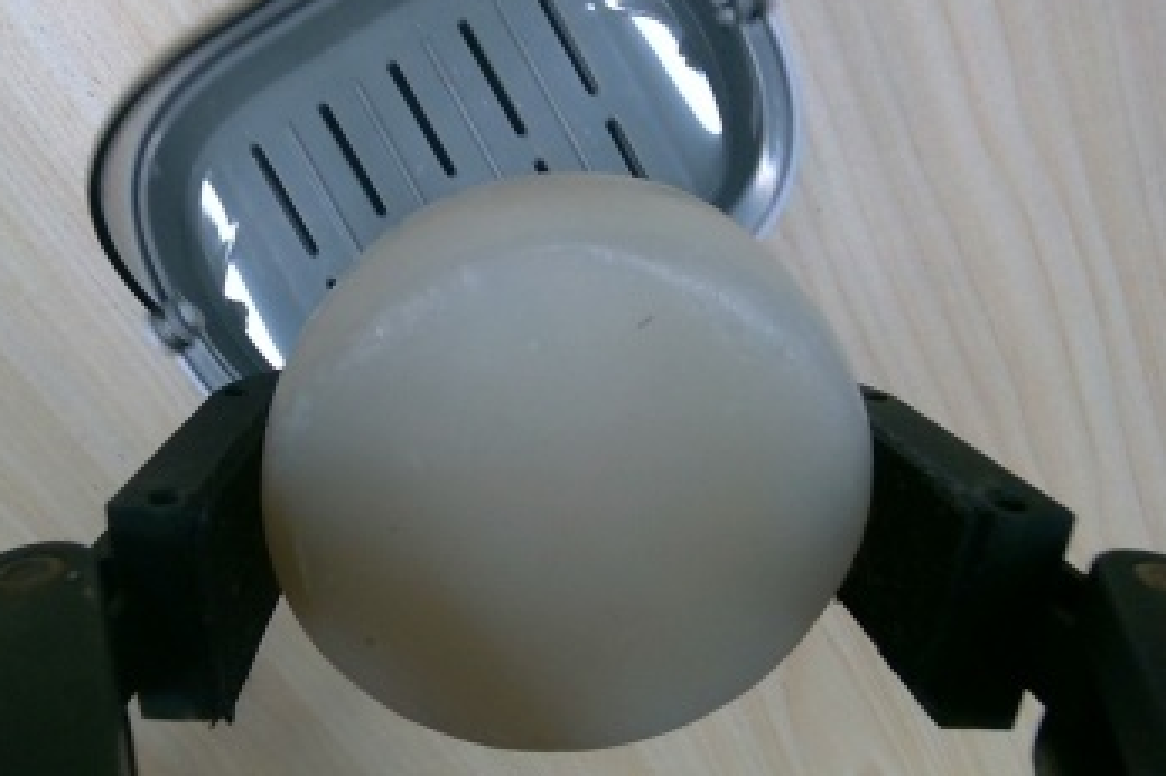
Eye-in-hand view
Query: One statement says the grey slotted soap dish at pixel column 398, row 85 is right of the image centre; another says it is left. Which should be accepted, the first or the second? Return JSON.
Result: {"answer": "the second"}
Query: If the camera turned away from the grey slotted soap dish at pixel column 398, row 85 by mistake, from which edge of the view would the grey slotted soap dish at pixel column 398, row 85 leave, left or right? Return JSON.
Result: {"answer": "left"}
